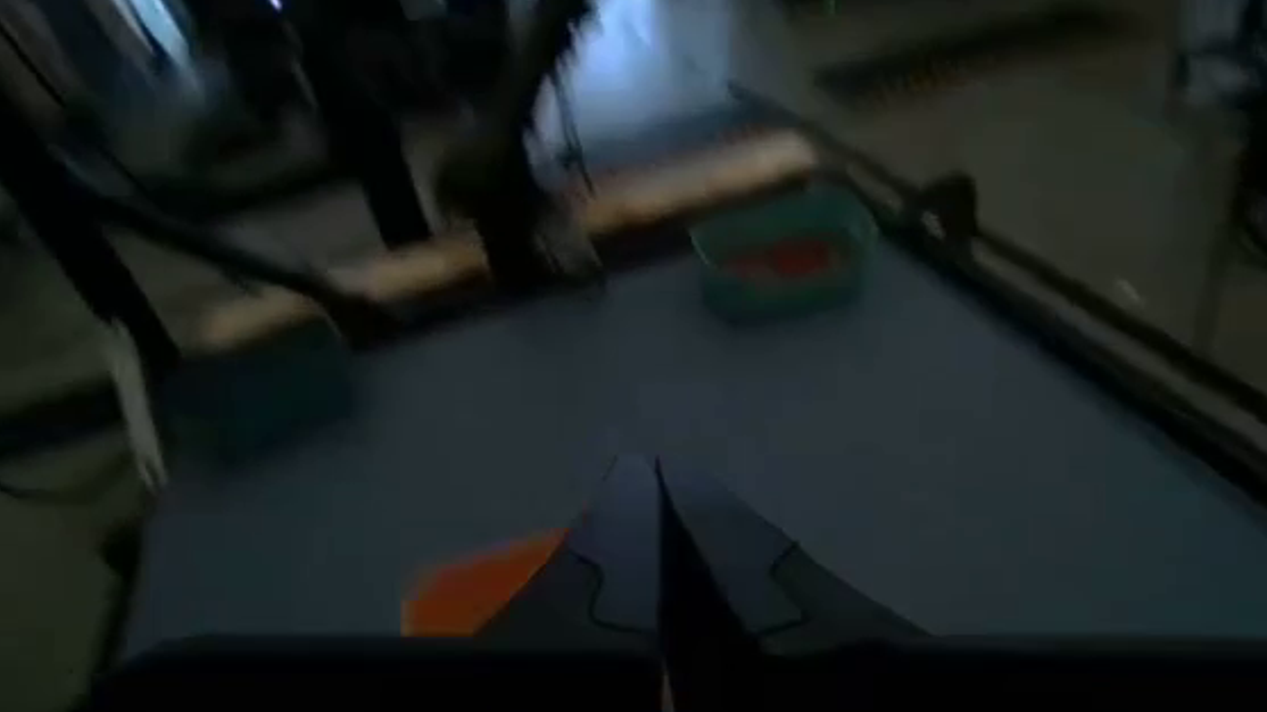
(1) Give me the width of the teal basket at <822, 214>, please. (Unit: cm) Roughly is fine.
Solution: 16 cm wide.
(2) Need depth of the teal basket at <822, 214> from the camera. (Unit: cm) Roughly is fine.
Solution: Roughly 73 cm from the viewpoint.
